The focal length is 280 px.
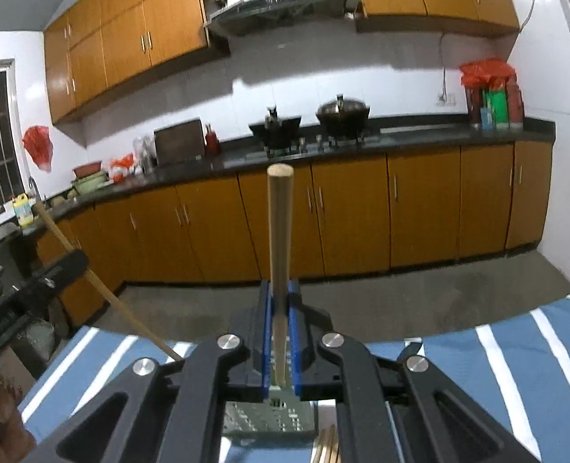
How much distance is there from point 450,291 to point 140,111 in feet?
8.374

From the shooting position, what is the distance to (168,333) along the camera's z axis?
1399mm

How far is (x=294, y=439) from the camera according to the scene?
10.76 inches

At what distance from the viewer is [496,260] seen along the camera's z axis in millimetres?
1389

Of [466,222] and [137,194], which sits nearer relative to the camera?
[466,222]

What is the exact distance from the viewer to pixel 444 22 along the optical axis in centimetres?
110.9

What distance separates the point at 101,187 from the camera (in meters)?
1.871

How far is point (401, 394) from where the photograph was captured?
6.4 centimetres

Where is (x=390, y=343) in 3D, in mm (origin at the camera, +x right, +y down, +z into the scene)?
(166, 177, 385)

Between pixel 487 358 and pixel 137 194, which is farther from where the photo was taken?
pixel 137 194

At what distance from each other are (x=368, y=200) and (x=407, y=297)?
0.565 meters

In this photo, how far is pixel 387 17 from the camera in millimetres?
1141

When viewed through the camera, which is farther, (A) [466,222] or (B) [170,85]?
(B) [170,85]

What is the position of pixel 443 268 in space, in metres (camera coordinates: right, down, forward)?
(0.974, 0.238, 1.478)

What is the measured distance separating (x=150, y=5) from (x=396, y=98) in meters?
1.789

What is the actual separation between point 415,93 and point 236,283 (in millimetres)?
1772

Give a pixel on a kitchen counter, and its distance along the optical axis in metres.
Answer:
[370,145], 1.275 metres

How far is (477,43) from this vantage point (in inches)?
50.26
